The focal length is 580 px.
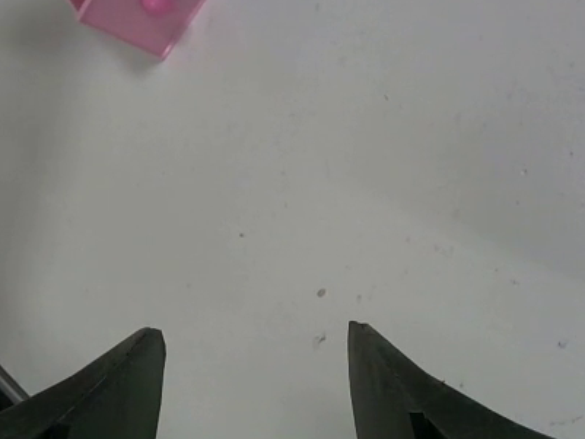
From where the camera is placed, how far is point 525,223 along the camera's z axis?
0.273 metres

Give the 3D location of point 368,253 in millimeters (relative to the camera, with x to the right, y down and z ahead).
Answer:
(41, 19, 318)

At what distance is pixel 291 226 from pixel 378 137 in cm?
7.4

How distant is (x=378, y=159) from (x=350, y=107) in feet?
0.123

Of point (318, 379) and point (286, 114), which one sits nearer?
point (318, 379)

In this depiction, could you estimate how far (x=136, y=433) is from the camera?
113mm

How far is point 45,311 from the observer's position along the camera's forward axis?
1.581ft

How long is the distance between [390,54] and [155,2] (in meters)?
0.172

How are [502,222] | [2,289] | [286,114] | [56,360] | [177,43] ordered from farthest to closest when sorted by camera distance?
[2,289], [56,360], [177,43], [286,114], [502,222]

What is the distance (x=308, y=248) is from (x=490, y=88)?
0.130 metres

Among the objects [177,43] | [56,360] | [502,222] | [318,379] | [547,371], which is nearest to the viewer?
[547,371]

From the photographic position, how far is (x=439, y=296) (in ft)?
0.958

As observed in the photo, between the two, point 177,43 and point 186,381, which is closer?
point 186,381

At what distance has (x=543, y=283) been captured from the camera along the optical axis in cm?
26.5

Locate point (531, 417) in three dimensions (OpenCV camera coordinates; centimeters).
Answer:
(10.9, 9.1, 25.9)

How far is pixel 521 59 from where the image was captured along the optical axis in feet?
0.938

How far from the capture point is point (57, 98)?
20.15 inches

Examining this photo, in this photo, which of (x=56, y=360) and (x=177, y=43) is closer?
(x=177, y=43)

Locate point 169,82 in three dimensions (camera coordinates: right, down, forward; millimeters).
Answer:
(-90, -100, 429)

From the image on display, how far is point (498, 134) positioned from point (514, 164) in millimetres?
17

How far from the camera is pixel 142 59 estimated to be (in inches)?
17.72

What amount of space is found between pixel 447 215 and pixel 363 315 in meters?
0.070

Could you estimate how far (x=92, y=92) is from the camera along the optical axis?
0.483 meters
